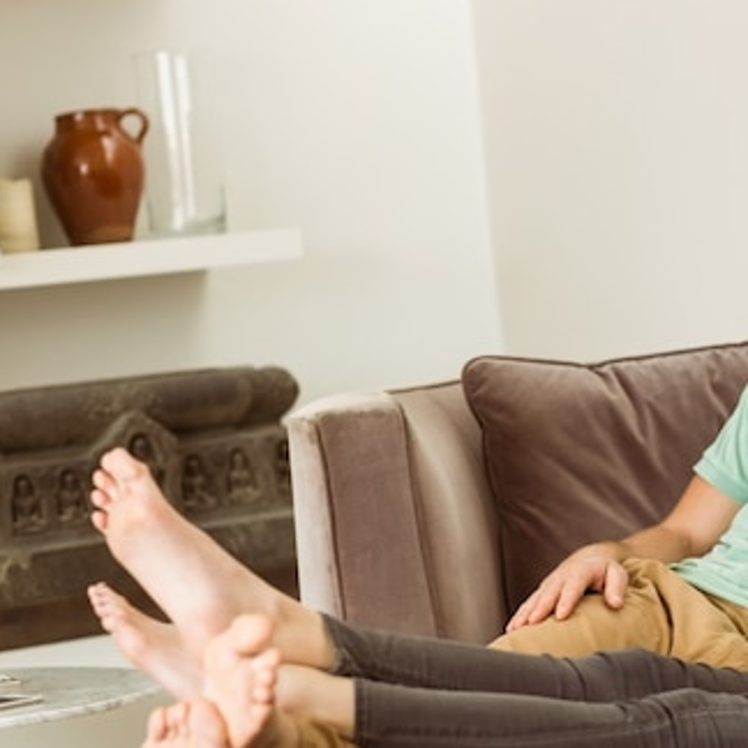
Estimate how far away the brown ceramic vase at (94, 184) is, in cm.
377.0
